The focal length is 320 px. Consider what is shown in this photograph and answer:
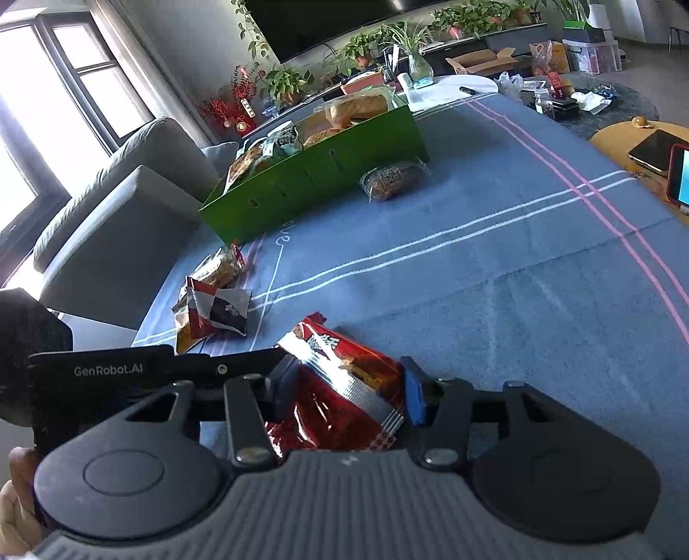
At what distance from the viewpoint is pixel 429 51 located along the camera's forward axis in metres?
1.803

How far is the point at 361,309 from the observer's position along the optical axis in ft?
0.709

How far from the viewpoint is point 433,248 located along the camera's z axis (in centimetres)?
22.5

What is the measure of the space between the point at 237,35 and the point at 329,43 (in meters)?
0.724

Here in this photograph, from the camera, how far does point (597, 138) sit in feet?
1.236

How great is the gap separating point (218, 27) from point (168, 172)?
7.150 feet

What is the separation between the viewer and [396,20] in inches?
69.93

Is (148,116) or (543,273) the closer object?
(543,273)

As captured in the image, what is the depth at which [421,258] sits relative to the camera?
8.81 inches

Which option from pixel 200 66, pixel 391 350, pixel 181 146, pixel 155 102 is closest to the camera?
pixel 391 350

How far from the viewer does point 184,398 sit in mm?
76

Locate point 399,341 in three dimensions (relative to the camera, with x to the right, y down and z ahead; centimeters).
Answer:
(3.0, 3.3, 18.3)

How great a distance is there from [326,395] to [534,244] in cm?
15.9

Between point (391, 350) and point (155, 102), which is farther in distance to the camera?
point (155, 102)

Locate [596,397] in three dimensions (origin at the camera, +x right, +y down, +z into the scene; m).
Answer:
(0.111, 0.050, 0.104)

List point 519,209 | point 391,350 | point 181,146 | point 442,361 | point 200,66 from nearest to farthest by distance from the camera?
point 442,361 < point 391,350 < point 519,209 < point 181,146 < point 200,66

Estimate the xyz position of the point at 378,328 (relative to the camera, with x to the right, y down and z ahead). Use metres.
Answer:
(0.018, 0.027, 0.198)

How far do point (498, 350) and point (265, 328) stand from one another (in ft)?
0.580

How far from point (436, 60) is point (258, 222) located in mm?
2299

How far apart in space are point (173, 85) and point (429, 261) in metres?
2.577

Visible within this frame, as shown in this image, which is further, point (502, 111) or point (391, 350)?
point (502, 111)

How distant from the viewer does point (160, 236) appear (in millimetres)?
551

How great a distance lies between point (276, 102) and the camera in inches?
81.22
